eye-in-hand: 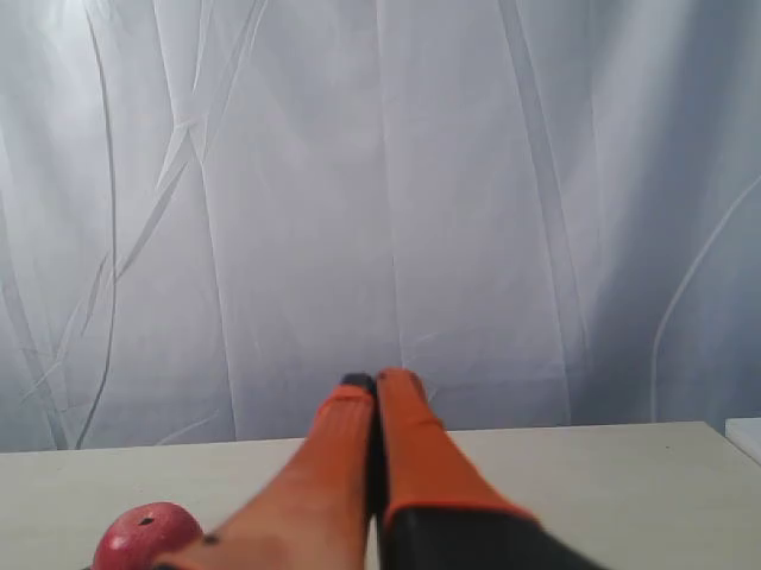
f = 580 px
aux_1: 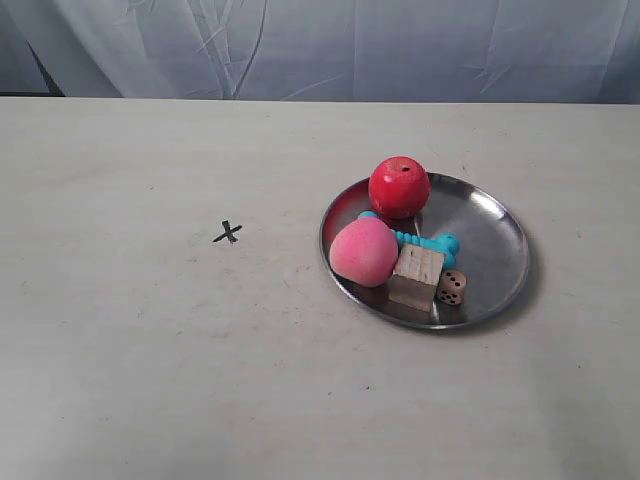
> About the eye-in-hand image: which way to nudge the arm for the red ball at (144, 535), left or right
Left.
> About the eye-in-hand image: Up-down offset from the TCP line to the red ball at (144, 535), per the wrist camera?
Down: 262 mm.
